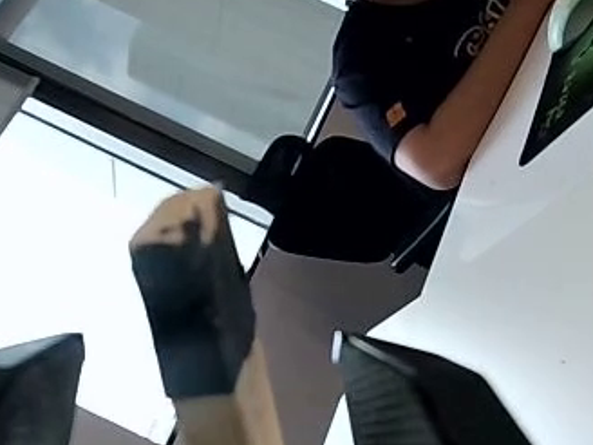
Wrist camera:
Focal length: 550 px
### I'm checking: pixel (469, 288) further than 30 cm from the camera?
Yes.

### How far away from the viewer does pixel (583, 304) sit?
Its depth is about 44.5 cm.

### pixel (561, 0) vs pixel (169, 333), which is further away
Pixel (561, 0), it's more distant.

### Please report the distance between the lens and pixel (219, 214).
It's about 8.2 cm away.

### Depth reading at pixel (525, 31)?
95.6 cm.

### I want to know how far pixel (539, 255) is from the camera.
It's 55.0 cm away.

